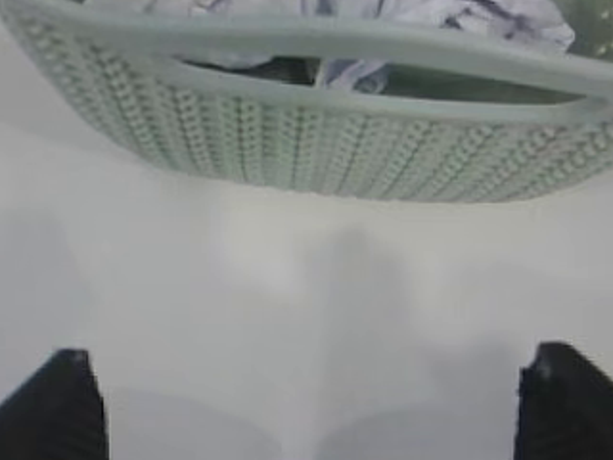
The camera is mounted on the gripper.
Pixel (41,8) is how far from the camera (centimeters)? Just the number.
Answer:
13.4
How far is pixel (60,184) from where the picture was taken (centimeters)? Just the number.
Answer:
22.2
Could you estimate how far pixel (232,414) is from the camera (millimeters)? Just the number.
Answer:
207
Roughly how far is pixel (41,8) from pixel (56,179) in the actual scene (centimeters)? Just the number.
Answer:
9.3
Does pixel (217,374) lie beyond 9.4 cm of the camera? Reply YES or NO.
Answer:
YES.
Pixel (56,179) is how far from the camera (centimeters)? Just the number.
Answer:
22.3
